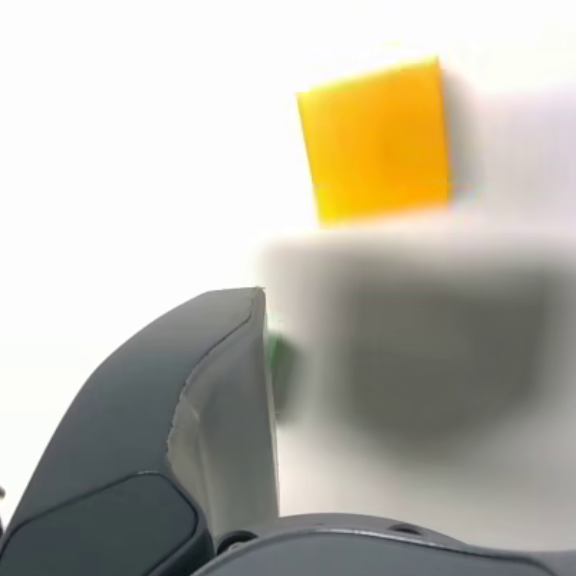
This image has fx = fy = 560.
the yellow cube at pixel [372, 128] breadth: 39 millimeters
